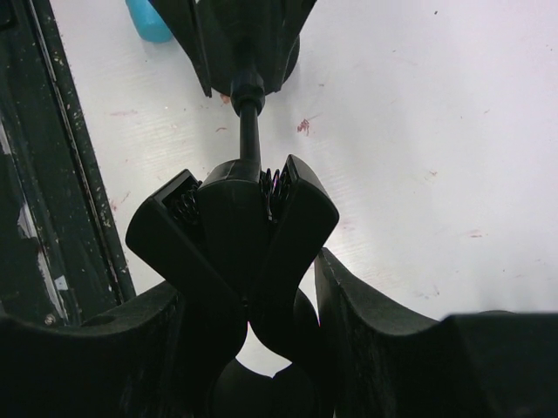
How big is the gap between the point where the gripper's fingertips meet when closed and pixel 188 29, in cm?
13.1

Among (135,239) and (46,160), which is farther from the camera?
(46,160)

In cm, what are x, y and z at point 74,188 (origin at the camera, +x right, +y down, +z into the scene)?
(-23.3, -2.5, 38.2)

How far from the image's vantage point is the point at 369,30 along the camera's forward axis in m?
0.378

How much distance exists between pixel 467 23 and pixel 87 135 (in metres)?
0.444

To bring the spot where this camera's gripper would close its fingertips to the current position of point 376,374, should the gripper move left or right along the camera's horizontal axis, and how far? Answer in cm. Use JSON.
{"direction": "right", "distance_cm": 2.2}

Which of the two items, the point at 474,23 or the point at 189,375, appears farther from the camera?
the point at 474,23

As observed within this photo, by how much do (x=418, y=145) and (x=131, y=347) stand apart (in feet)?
1.246

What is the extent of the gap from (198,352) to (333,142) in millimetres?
313

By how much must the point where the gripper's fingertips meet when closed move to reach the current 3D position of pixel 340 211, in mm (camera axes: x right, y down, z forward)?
(72, -19, 233)

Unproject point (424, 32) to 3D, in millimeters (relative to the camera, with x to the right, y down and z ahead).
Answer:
(159, -199, 378)

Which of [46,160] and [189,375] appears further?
[46,160]

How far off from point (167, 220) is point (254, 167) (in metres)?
0.034

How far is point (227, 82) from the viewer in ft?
0.772

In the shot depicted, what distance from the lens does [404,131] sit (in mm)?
380

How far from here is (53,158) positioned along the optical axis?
0.381 metres

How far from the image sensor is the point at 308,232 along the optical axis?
3.98 inches

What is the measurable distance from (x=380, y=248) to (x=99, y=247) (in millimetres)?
316

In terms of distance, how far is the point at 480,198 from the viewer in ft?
1.253

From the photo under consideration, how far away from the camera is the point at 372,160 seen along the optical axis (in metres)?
0.381

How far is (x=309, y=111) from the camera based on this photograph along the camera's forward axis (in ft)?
1.246

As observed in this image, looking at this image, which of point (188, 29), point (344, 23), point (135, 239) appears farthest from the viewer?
point (344, 23)

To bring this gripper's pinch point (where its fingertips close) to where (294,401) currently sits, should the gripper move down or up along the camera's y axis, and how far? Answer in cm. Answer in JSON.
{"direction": "down", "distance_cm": 4.6}

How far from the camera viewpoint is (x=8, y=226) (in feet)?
1.240

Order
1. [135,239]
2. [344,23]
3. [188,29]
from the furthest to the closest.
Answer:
[344,23] → [188,29] → [135,239]

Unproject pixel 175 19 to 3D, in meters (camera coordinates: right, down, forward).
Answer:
(-0.055, -0.100, 0.177)

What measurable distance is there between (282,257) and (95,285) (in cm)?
36.0
